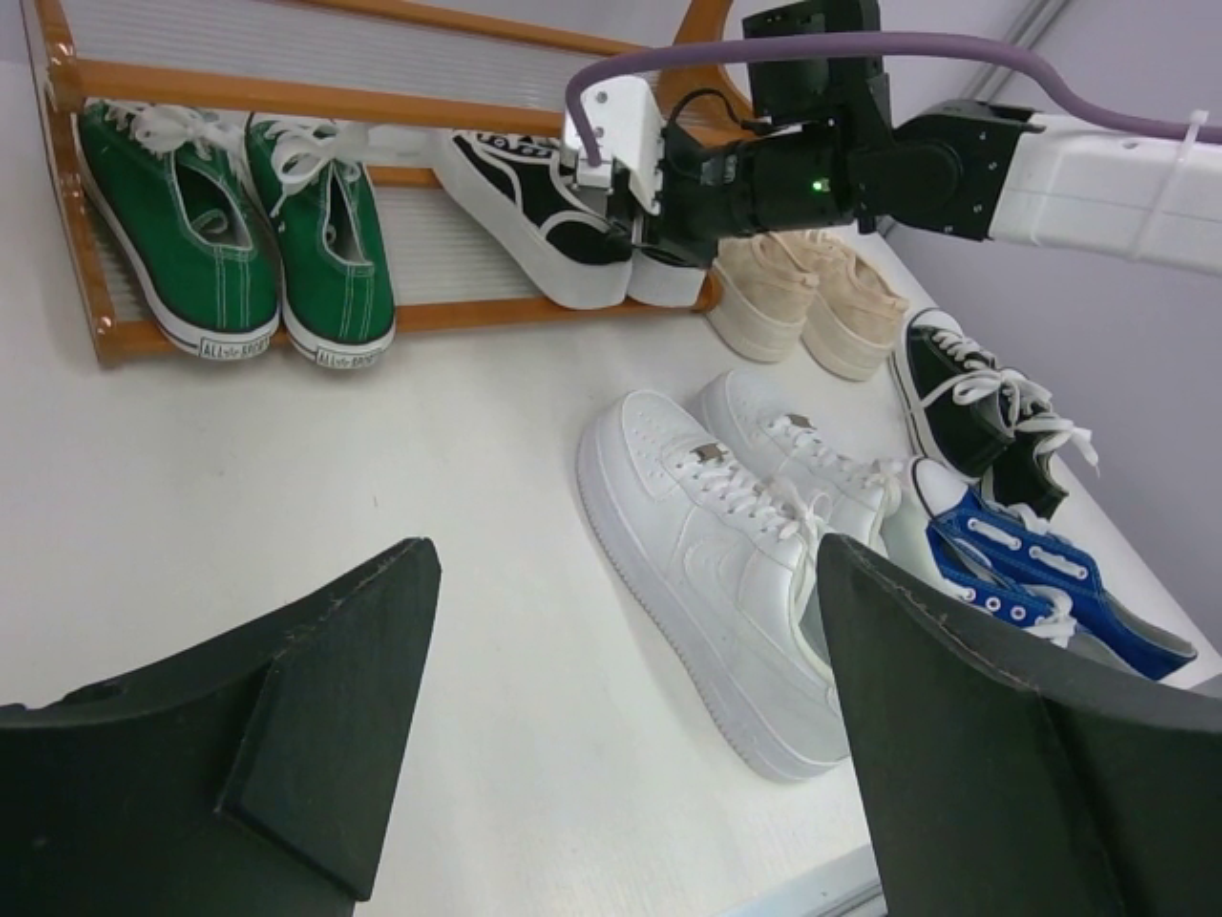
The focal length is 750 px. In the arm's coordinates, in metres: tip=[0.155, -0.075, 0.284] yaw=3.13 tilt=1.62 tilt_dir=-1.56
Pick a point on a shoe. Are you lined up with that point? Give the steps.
Shoe: pixel (715, 558)
Going straight down, the gripper lands at: (396, 881)
Error right in the image ≈ 0.138 m
Error up in the image ≈ 0.170 m
Image right, in the arm's axes = (cos(yaw), sin(yaw)) = (cos(3.13), sin(3.13)) = (-1.000, 0.012)
Image up, in the arm's axes = (-sin(yaw), cos(yaw)) = (-0.012, -1.000)
Move = error right × image right + error up × image up = 0.138 × (-1.000, 0.012) + 0.170 × (-0.012, -1.000) = (-0.140, -0.168) m
Target = tip + move = (0.155, -0.075) + (-0.140, -0.168) = (0.015, -0.243) m
Length of the move = √((-0.140)² + (-0.168)²) = 0.219 m
Lined up (within 0.02 m)? 0.219 ≥ 0.02, so no
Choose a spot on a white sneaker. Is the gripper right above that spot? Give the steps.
White sneaker: pixel (739, 405)
Going straight down, the gripper lands at: (396, 881)
Error right in the image ≈ 0.178 m
Error up in the image ≈ 0.329 m
Image right, in the arm's axes = (cos(yaw), sin(yaw)) = (cos(3.13), sin(3.13)) = (-1.000, 0.012)
Image up, in the arm's axes = (-sin(yaw), cos(yaw)) = (-0.012, -1.000)
Move = error right × image right + error up × image up = 0.178 × (-1.000, 0.012) + 0.329 × (-0.012, -1.000) = (-0.182, -0.327) m
Target = tip + move = (0.155, -0.075) + (-0.182, -0.327) = (-0.027, -0.402) m
Length of the move = √((-0.182)² + (-0.327)²) = 0.374 m
Lined up (within 0.02 m)? 0.374 ≥ 0.02, so no
